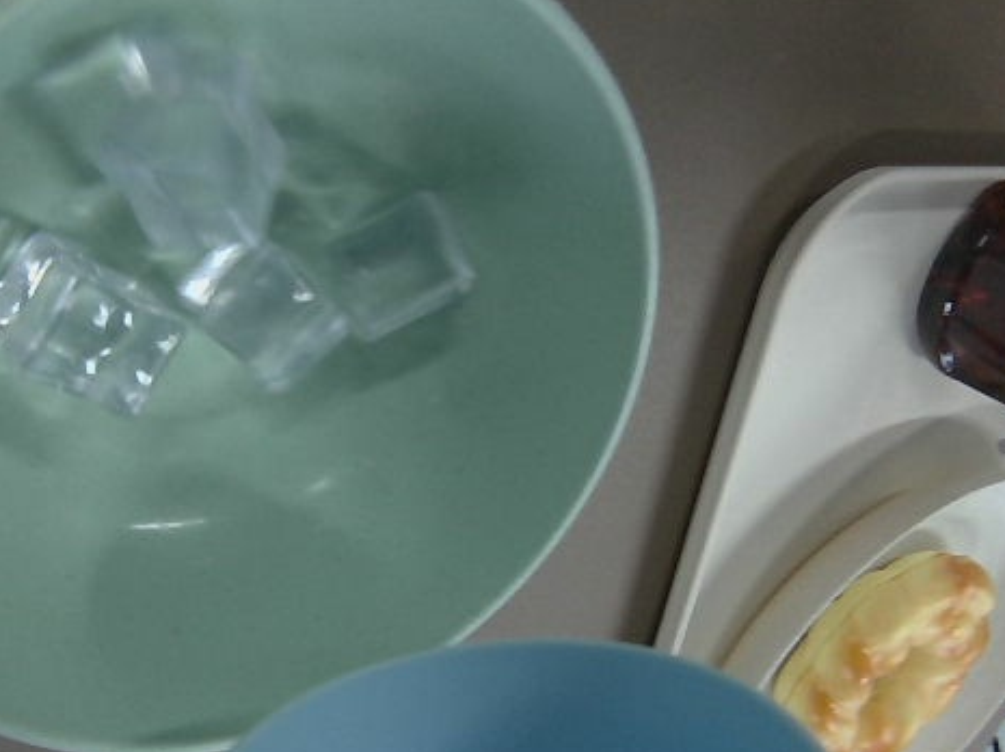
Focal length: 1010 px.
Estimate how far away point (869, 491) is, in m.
0.34
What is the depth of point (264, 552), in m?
0.21
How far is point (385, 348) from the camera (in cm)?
21.3
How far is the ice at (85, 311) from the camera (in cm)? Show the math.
Actual size ≈ 2.3 cm
Edge pixels: (45, 379), (111, 270)
Size in pixels = √((111 − 45)² + (379 − 270)²) = 127 px
Depth = focal length × actual size / size in pixels = 1010 × 2.3 / 127 = 18.3 cm
